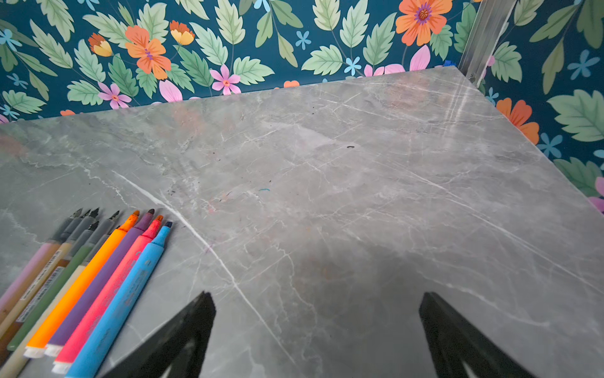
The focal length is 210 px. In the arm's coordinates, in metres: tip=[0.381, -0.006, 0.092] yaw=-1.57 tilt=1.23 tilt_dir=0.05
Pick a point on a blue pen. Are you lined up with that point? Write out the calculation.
Blue pen: pixel (86, 364)
Going straight down, the gripper lands at: (327, 339)
Error right in the image ≈ -0.176 m
Error up in the image ≈ -0.010 m
Image right, in the arm's axes = (cos(yaw), sin(yaw)) = (cos(-1.57), sin(-1.57)) = (0.001, -1.000)
Image up, in the arm's axes = (-sin(yaw), cos(yaw)) = (1.000, 0.001)
Move = error right · image right + error up · image up = -0.176 · (0.001, -1.000) + (-0.010) · (1.000, 0.001) = (-0.010, 0.176) m
New position = tip + move = (0.381, -0.006) + (-0.010, 0.176) = (0.371, 0.170) m
Distance to move = √((-0.010)² + 0.176²) = 0.176 m
Lined up (within 0.02 m)? 0.176 ≥ 0.02, so no
